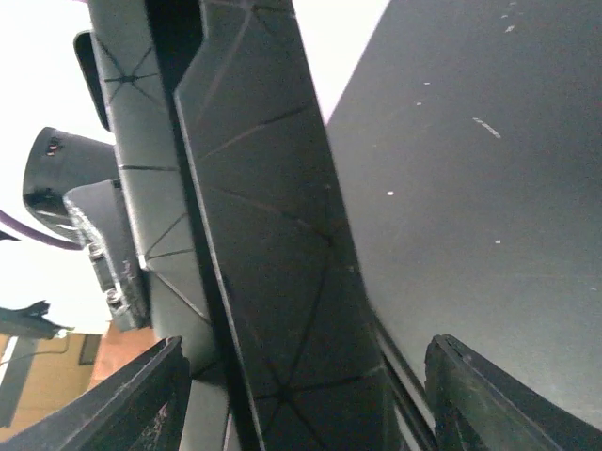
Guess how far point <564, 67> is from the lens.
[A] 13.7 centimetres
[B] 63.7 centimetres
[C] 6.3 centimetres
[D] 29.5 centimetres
D
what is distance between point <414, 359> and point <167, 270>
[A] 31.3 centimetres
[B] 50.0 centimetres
A
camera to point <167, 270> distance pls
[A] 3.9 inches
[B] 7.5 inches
A
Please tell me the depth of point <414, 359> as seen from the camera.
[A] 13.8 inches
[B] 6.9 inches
A
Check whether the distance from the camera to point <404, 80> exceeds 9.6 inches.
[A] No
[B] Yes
B
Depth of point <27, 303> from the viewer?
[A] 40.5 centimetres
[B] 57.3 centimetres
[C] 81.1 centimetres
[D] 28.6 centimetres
A
